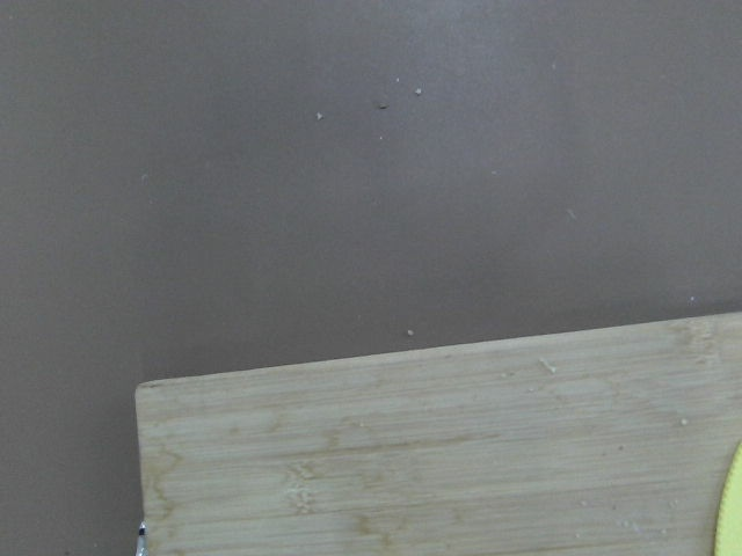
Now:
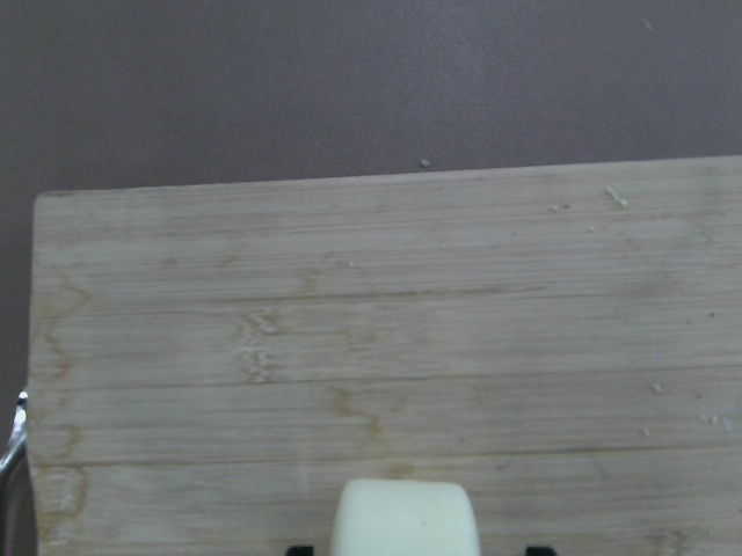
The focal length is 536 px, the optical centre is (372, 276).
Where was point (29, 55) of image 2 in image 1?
[111, 265]
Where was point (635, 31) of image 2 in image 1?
[563, 217]
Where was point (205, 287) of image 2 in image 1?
[260, 447]
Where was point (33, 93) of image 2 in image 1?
[117, 294]
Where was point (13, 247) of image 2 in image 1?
[117, 413]
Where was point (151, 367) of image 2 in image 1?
[229, 507]
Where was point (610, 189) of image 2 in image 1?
[543, 358]
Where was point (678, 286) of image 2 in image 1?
[595, 428]
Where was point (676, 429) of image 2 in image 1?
[598, 532]
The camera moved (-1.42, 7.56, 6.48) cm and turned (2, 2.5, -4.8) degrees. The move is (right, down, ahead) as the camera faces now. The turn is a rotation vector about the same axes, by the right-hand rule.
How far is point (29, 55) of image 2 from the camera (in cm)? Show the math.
Match in image 1: (111, 265)
Lens distortion: small
With the camera's turn undone = (111, 265) rotated by (-2, -2.5, 4.8) degrees = (83, 260)
Parallax in y = 260 - 55 = 205 px
Pixels from centre = 260 - 276 = -16 px
Depth = (focal length × move down - pixels from centre × move ahead) / parallax = (536 × 7.56 - (-16) × 6.48) / 205 = (4052.16 - (-103.68)) / 205 = 4155.84 / 205 = 20.3 cm
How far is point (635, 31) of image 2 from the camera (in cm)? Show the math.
Match in image 1: (563, 217)
Lens distortion: small
With the camera's turn undone = (563, 217) rotated by (-2, -2.5, 4.8) degrees = (540, 251)
Parallax in y = 251 - 31 = 220 px
Pixels from centre = 251 - 276 = -25 px
Depth = (focal length × move down - pixels from centre × move ahead) / parallax = (536 × 7.56 - (-25) × 6.48) / 220 = (4052.16 - (-162)) / 220 = 4214.16 / 220 = 19.2 cm
